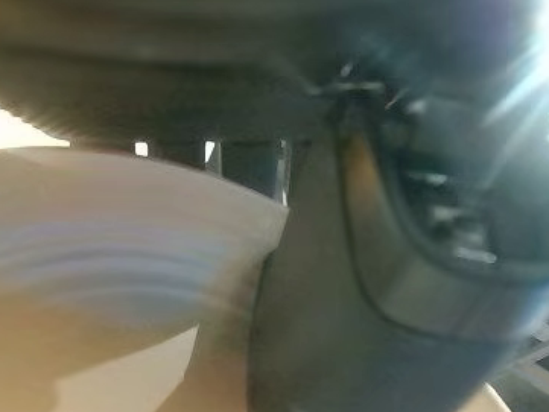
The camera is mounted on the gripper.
The actual distance between the surface at <350, 19> and the surface at <295, 392> is close to 6.8 cm.
The straight-line distance between the surface at <452, 114> and the surface at <399, 221> is 3.0 cm.
The estimated depth of the surface at <350, 19> from the camera is 6.9 cm.
From the lens, the surface at <82, 263> is about 11.0 cm away.
A straight line from the surface at <429, 47> to the surface at <450, 320> would be 4.1 cm long.
The z-distance from the camera to the surface at <399, 221> is 5.0 cm.
From where the picture was taken, the surface at <429, 47> is about 7.5 cm away.
